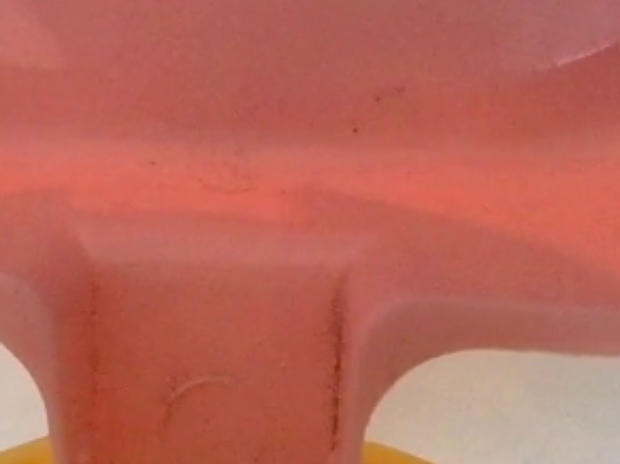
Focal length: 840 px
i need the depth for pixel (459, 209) 84 millimeters
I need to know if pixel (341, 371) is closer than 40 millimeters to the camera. No
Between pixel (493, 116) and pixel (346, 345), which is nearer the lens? Pixel (346, 345)
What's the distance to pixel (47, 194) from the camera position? 84 millimeters
